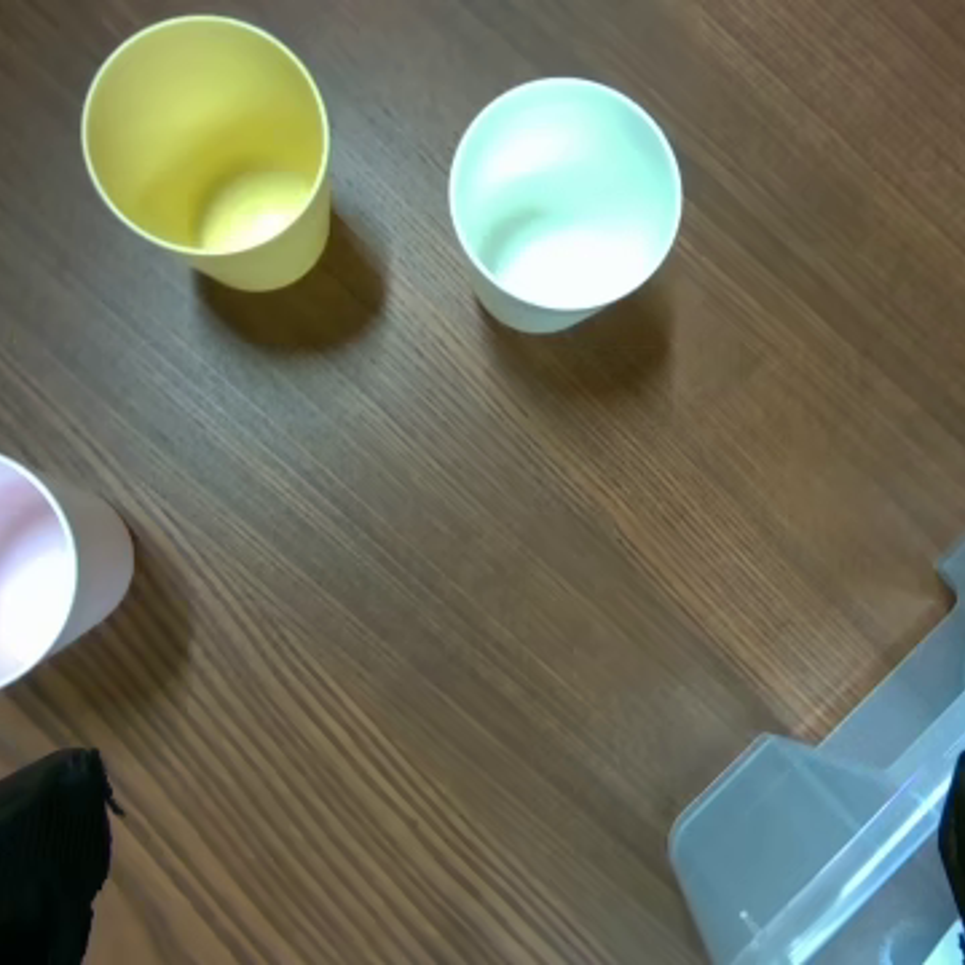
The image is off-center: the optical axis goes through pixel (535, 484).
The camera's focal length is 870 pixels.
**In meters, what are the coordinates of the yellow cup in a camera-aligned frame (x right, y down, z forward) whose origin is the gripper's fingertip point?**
-0.118, -0.167, 0.220

